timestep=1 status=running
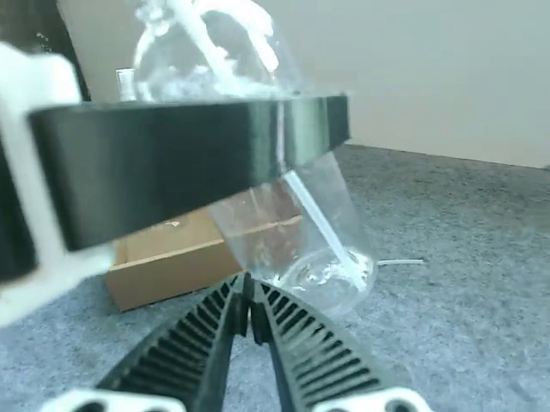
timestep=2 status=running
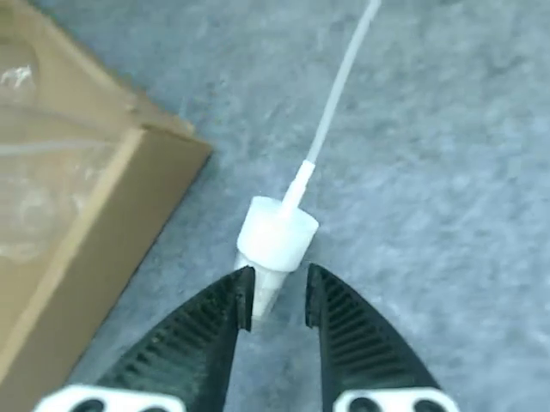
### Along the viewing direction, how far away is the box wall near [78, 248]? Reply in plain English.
From the viewpoint of this photo, the box wall near [78, 248] is 11.3cm away.

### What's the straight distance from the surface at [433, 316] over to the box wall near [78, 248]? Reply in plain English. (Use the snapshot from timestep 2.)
The distance separating the surface at [433, 316] and the box wall near [78, 248] is roughly 10.9cm.

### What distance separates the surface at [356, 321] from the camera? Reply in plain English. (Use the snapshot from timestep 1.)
The distance from the camera to the surface at [356, 321] is 26.3cm.

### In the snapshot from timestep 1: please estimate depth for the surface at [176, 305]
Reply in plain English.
The scene depth at the surface at [176, 305] is 29.2cm.

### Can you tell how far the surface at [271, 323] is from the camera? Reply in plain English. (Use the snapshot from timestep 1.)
The surface at [271, 323] lies at roughly 10.2cm from the camera.

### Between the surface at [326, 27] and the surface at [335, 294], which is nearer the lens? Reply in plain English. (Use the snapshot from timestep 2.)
Measured from the camera, the closer of the surface at [335, 294] and the surface at [326, 27] is the surface at [335, 294].

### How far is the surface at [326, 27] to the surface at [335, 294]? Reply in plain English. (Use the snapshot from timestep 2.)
The 3D distance between the surface at [326, 27] and the surface at [335, 294] comes to 8.8cm.

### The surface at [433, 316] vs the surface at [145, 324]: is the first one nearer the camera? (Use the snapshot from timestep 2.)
Yep

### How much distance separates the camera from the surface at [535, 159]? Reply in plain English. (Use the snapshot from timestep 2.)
The z-distance from the camera to the surface at [535, 159] is 11.2cm.

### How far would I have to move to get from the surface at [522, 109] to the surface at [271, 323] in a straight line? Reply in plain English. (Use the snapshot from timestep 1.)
The surface at [271, 323] lies at a distance from the surface at [522, 109] of about 39.0cm.

